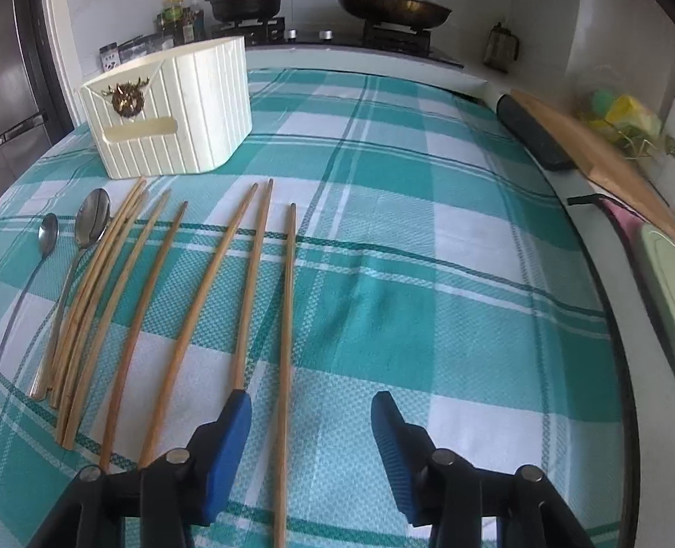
Please report the distance between the lens and the spot at (411, 497). Give it in millimeters. Digits only.
62
For this image, determine the depth of the spot at (277, 193). Give it in millimeters. Digits only.
255
Give me the depth of the spot at (45, 341). Give it in millimeters. Digits only.
144
How much distance lies between the spot at (101, 174) and the spot at (45, 341), point to point in millimeters? Digits only.
239
If you measured from the camera, how much farther would the spot at (426, 372) be than the spot at (222, 476) in millimeters? Digits only.
90
The spot at (101, 174) vs the spot at (193, 204): how much deeper into the scene is the first in millimeters? Digits only.
46
I'm wondering how far the spot at (411, 497) is from the spot at (222, 476). Give it in millimeters. Digits only.
52
